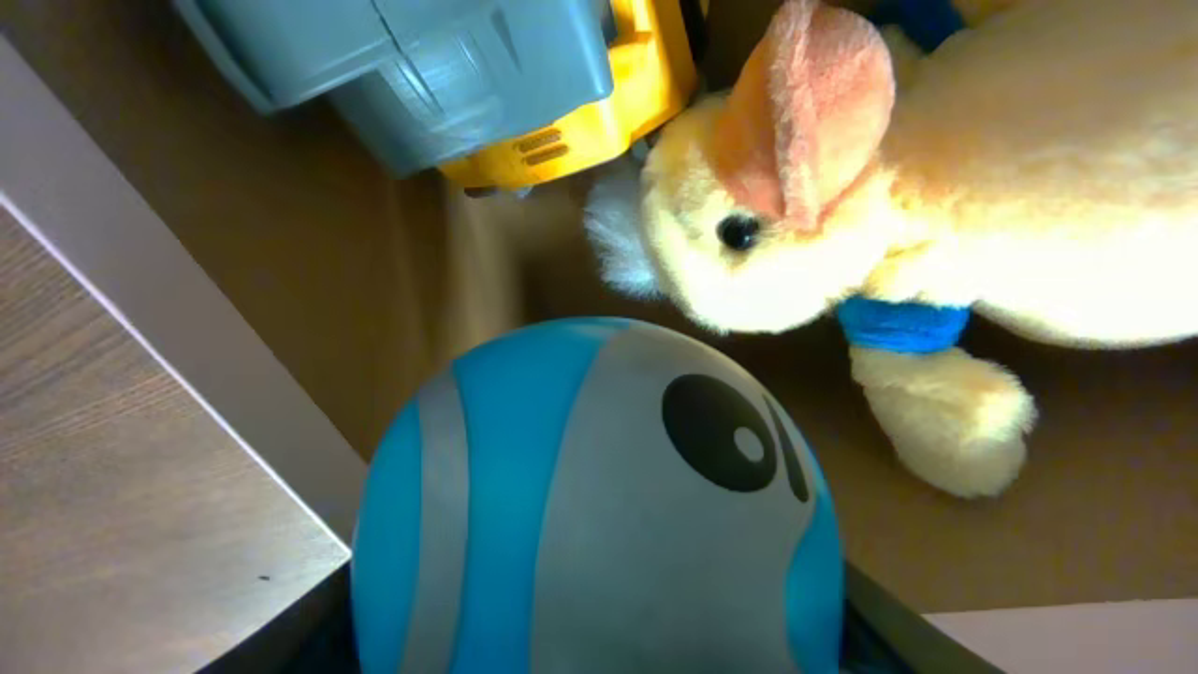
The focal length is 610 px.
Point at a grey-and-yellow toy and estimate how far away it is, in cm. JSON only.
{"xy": [431, 75], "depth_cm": 7.6}
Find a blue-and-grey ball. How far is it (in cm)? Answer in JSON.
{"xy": [599, 506], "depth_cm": 6.4}
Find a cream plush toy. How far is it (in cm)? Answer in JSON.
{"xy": [1013, 169], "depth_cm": 9.4}
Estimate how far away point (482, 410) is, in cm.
7.1
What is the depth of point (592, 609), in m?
0.060
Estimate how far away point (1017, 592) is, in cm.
10.7
